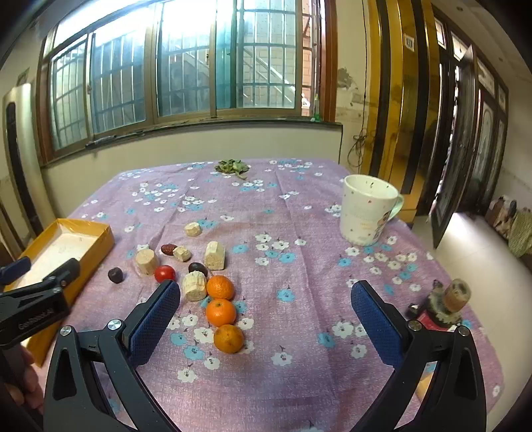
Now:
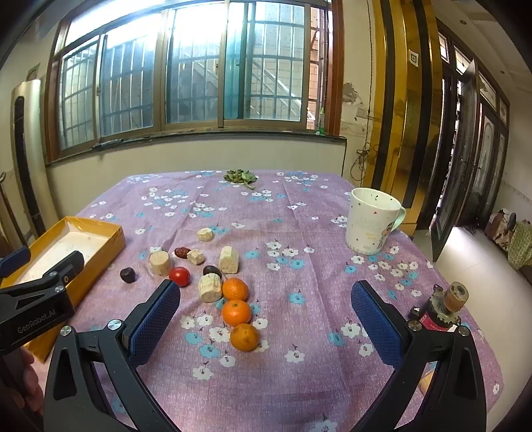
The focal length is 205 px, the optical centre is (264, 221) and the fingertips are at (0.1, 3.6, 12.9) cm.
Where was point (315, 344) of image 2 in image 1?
[304, 346]
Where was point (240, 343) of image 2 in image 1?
[222, 346]
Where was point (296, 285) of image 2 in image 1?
[285, 280]
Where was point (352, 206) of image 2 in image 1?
[345, 195]
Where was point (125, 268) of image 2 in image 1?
[112, 268]
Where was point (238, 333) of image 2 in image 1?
[220, 335]
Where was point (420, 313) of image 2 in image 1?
[419, 311]
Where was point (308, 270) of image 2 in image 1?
[298, 264]
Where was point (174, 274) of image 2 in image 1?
[159, 273]
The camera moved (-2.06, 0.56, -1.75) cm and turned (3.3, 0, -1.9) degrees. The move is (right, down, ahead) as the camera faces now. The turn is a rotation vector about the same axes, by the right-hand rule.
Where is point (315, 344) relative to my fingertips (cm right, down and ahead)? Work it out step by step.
In image 1: (304, 346)
Lens distortion: too large to triangulate
Depth ≈ 20.0 cm
Right of the camera ≈ 5.9 cm
Down from the camera ≈ 14.2 cm
From the fingertips = (right, down, depth) − fingertips = (5.9, 14.2, 20.0) − (0.1, 3.6, 12.9) = (5.8, 10.6, 7.1) cm
Between the fingers? no
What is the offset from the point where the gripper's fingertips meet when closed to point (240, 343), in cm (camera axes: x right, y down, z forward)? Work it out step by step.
In image 1: (222, 346)
Lens distortion: too large to triangulate
Depth ≈ 18.4 cm
Right of the camera ≈ -2.5 cm
Down from the camera ≈ 12.7 cm
From the fingertips = (right, down, depth) − fingertips = (-2.5, 12.7, 18.4) − (0.1, 3.6, 12.9) = (-2.6, 9.1, 5.5) cm
Between the fingers? no
